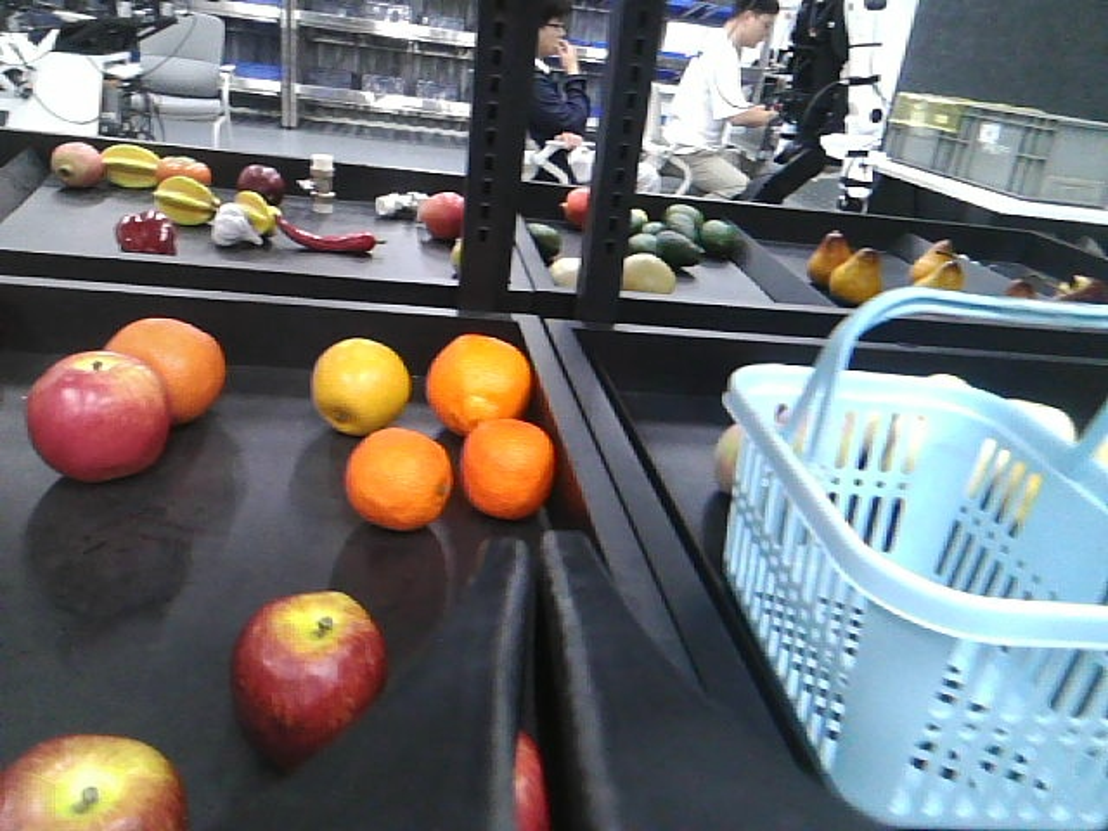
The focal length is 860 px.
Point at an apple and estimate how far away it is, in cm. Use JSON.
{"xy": [97, 407], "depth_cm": 60.0}
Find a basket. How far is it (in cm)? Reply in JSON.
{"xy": [918, 554], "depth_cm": 62.7}
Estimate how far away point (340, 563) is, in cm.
58.0
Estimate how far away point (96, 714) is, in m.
0.435
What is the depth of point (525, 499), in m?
0.628
